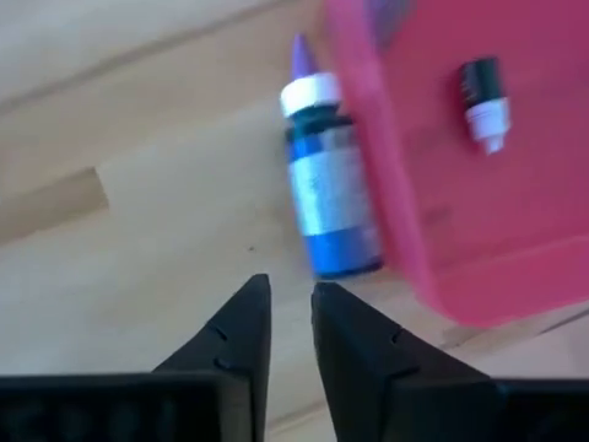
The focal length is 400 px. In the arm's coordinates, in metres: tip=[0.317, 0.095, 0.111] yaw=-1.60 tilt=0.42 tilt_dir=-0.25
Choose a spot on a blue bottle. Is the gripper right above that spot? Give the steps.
Blue bottle: at (329, 210)
Where the gripper would land: (258, 271)
Offset right in the image ≈ 0.031 m
Offset up in the image ≈ 0.031 m
Image right, in the arm's axes = (cos(yaw), sin(yaw)) = (cos(-1.60), sin(-1.60)) = (-0.029, -1.000)
Image up, in the arm's axes = (-sin(yaw), cos(yaw)) = (1.000, -0.029)
Move = offset right · image right + offset up · image up = 0.031 · (-0.029, -1.000) + 0.031 · (1.000, -0.029) = (0.030, -0.032) m
New position = tip + move = (0.317, 0.095) + (0.030, -0.032) = (0.347, 0.063) m
Length of the move = √(0.030² + (-0.032)²) = 0.044 m
Lined up (within 0.02 m)? 0.044 ≥ 0.02, so no
